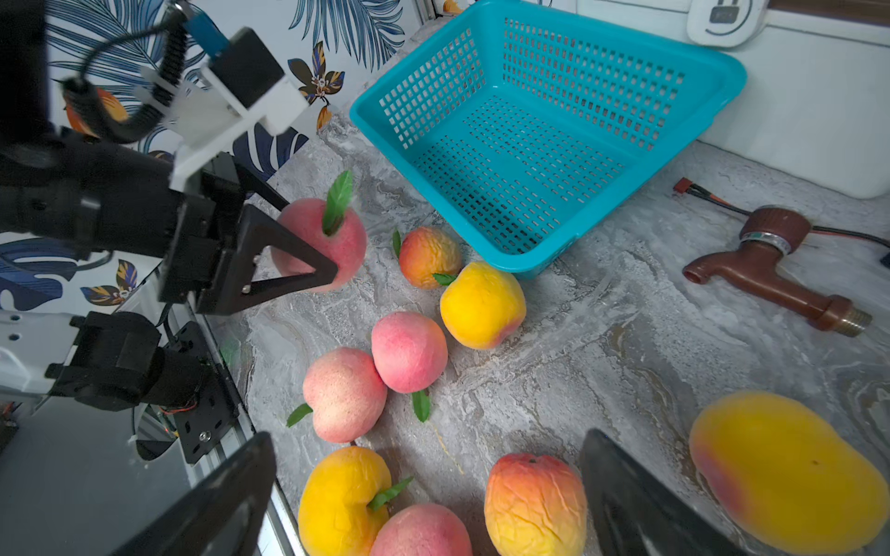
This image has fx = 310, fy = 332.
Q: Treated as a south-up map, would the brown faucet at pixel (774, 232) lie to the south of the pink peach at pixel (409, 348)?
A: yes
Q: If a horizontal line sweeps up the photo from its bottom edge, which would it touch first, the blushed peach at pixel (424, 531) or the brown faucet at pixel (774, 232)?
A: the blushed peach
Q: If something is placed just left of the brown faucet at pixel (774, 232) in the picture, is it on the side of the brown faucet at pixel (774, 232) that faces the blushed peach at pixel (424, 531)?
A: yes
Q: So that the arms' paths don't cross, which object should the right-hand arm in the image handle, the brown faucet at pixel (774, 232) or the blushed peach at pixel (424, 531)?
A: the brown faucet
